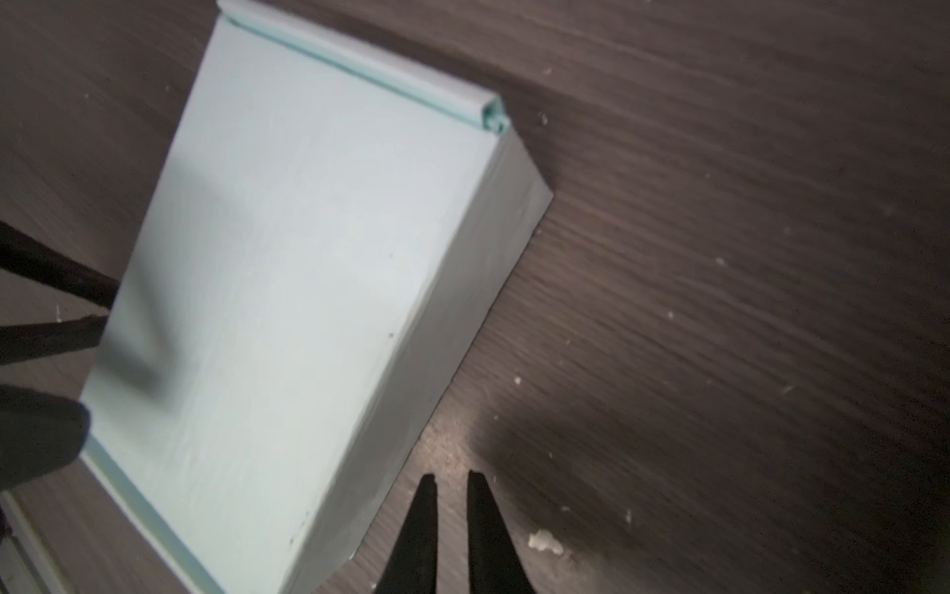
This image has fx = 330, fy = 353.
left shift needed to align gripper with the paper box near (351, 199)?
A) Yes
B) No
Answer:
A
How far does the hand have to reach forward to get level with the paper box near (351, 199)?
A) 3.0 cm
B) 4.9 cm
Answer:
A
